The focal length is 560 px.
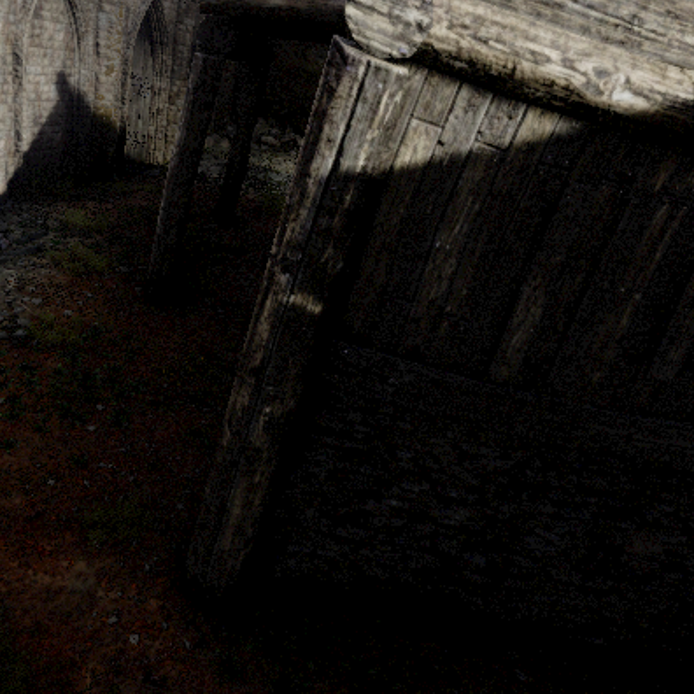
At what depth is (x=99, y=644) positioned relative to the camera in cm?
468

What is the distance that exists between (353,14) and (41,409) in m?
5.57

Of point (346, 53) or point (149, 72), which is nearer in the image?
point (346, 53)

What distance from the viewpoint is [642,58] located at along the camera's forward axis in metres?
3.62

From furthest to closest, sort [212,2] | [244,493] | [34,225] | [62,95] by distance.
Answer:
[62,95], [34,225], [212,2], [244,493]

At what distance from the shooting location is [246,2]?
296 inches

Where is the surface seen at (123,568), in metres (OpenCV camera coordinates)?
(-2.10, 2.08, 5.29)

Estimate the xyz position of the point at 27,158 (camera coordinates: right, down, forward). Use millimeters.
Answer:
(-6833, -4019, 11994)

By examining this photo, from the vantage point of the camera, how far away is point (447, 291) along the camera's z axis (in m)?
4.31

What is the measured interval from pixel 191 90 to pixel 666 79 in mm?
6473

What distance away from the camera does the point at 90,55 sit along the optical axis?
498 inches

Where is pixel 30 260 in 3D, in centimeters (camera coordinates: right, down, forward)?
(-540, -148, 960)

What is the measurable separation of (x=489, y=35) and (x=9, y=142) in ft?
36.1

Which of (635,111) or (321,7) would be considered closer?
(635,111)

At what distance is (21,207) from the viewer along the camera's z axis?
37.2 feet

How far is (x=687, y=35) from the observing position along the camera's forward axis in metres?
3.58

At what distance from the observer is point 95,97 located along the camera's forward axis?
1345 centimetres

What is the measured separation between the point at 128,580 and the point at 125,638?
552mm

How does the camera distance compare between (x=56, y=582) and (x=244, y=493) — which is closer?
(x=244, y=493)

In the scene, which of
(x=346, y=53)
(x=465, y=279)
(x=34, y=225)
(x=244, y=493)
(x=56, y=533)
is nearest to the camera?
(x=346, y=53)

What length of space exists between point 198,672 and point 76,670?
95 centimetres

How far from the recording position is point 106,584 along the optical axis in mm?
5104

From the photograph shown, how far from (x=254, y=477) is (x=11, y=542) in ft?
8.25
